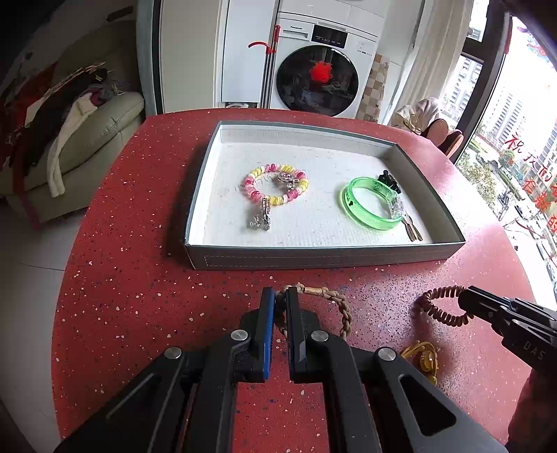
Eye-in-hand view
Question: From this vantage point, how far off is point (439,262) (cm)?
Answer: 20.7cm, roughly.

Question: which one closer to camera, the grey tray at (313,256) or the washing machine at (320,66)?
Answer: The grey tray sits closer.

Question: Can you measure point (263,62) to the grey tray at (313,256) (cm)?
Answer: The distance is about 124.4cm.

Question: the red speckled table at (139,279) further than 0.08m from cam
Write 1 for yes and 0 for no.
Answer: 1

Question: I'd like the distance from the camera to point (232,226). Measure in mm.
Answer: It's about 194mm away.

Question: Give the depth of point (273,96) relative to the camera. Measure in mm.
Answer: About 1052mm from the camera.

